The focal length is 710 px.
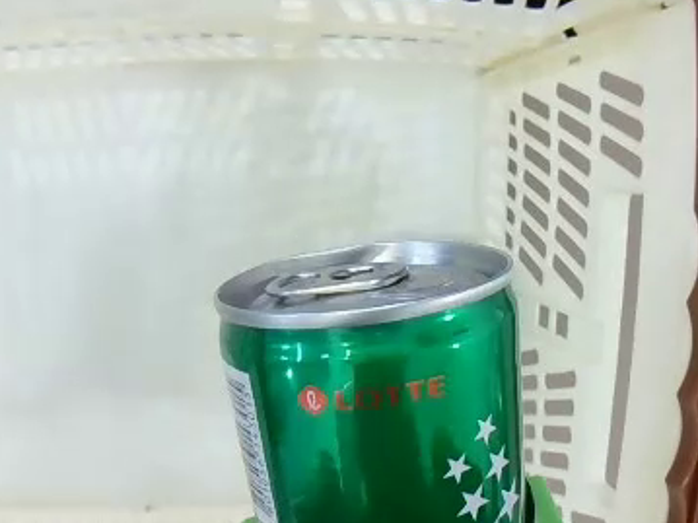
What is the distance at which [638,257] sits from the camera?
213mm

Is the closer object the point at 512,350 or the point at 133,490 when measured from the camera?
the point at 512,350

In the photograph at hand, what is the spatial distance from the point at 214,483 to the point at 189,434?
1.21 inches

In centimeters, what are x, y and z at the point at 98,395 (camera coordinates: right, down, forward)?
(-13.3, 6.8, 35.1)

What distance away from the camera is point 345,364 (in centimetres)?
10.1

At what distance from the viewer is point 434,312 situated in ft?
0.34

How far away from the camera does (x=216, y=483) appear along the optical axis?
1.195 feet

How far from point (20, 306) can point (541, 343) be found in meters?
0.26

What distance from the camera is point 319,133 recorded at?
1.158 feet

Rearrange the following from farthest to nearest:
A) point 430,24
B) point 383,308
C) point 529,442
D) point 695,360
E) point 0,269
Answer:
1. point 0,269
2. point 529,442
3. point 430,24
4. point 695,360
5. point 383,308

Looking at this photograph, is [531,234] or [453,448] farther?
[531,234]

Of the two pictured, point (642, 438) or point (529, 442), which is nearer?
point (642, 438)

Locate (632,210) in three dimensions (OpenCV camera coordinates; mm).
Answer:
(92, -18, 218)

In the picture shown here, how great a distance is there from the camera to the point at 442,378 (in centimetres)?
10.3

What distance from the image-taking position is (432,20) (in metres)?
0.26

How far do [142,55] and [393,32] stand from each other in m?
0.12

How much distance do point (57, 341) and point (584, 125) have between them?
27.3 cm

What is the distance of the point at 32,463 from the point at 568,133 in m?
0.32

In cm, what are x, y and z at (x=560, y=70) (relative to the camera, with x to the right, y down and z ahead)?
(8.5, -7.8, 27.1)

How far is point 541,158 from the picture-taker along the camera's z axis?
0.29 m

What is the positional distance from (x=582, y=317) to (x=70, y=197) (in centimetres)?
25.0

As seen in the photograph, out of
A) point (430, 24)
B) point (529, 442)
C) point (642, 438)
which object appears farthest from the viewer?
point (529, 442)

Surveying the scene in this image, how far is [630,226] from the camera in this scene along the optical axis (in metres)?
0.22
